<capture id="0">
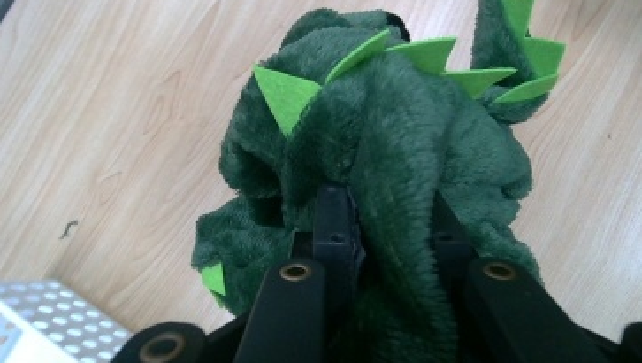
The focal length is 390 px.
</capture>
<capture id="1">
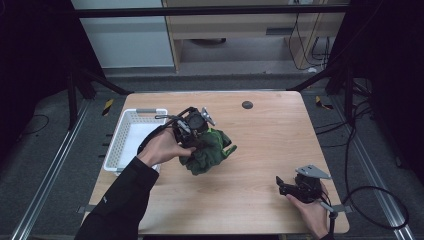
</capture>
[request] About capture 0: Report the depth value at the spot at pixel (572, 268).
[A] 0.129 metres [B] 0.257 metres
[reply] [B]
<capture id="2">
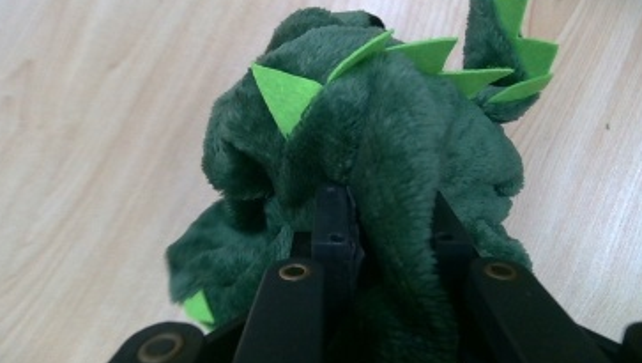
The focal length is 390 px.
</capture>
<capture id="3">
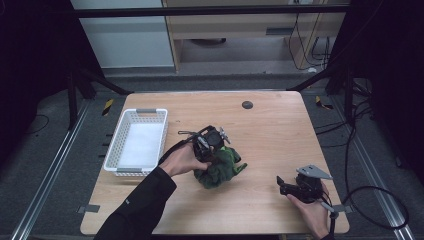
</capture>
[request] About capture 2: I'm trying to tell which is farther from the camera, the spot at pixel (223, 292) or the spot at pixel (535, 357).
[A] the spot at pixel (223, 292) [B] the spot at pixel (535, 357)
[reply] [A]
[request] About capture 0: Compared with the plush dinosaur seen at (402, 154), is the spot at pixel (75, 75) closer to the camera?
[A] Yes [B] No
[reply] [B]
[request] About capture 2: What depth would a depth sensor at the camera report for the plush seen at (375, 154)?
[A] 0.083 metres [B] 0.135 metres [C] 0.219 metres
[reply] [A]
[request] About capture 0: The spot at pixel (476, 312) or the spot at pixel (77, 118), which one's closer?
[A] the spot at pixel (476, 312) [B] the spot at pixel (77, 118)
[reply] [A]
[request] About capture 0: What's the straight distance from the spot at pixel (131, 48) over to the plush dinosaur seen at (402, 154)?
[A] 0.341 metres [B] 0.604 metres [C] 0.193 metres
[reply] [A]
